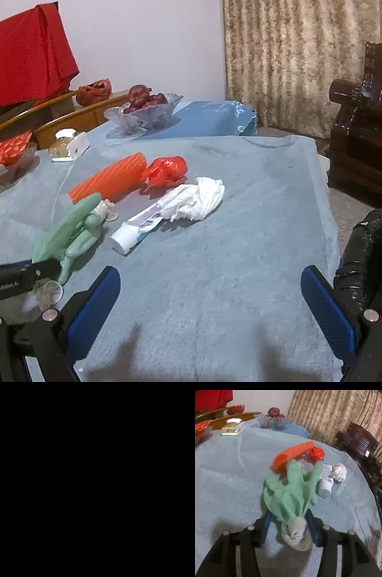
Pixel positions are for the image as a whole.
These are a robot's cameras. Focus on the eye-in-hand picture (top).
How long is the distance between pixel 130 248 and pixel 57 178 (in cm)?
36.7

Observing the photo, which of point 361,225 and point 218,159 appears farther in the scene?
point 218,159

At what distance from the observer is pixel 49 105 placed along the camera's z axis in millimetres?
1029

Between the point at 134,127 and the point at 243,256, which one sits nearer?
the point at 243,256

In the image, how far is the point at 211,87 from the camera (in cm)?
227.1

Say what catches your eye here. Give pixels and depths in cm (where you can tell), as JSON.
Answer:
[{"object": "red-wrapped packet", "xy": [6, 157]}, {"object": "glass fruit bowl", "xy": [144, 113]}, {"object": "tissue box", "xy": [69, 146], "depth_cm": 56.6}]

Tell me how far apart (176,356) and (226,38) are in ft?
8.85

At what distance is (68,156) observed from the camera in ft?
1.89

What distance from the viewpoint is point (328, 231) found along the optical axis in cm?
19.9

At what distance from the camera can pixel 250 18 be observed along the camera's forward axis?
1729mm

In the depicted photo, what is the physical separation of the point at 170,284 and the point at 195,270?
0.03 meters

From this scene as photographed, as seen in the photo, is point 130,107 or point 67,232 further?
point 130,107

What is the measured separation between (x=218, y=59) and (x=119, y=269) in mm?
2509

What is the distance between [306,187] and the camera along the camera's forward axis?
0.27 m

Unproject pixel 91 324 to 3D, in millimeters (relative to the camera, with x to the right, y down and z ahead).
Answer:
(-42, 52, 72)

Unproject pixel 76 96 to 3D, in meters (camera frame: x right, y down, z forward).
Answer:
(-0.770, -0.634, 1.272)

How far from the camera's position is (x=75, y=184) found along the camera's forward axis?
0.44 meters

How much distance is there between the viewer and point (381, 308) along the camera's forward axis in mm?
244
